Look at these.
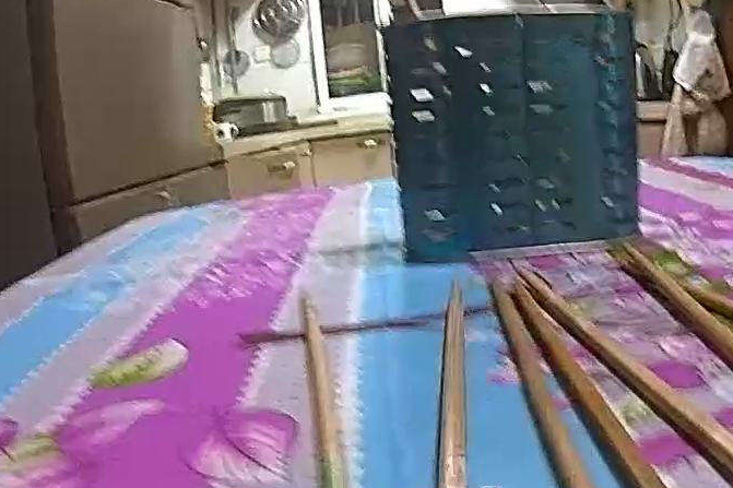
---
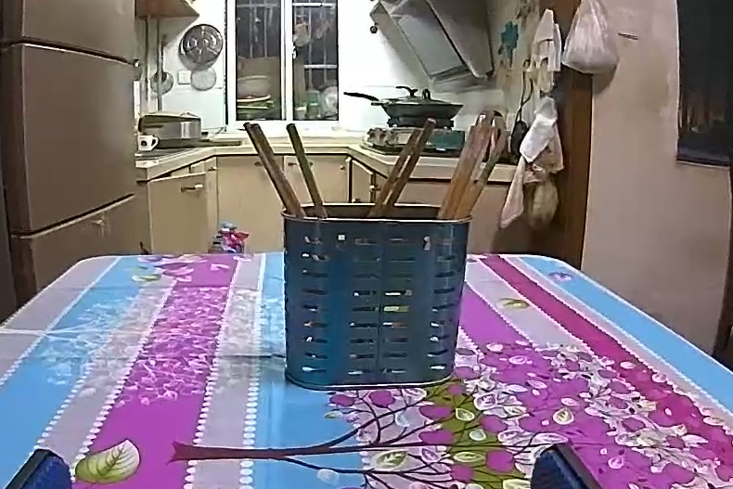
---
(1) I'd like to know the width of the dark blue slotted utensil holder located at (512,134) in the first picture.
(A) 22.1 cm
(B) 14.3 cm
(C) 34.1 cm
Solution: B
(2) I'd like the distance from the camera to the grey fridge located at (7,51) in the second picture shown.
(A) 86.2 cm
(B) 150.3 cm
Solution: A
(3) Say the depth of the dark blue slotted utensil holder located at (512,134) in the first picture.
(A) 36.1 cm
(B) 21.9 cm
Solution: A
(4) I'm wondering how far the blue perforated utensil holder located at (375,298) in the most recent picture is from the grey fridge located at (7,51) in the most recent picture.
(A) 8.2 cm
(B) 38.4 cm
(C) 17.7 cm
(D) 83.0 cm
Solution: D
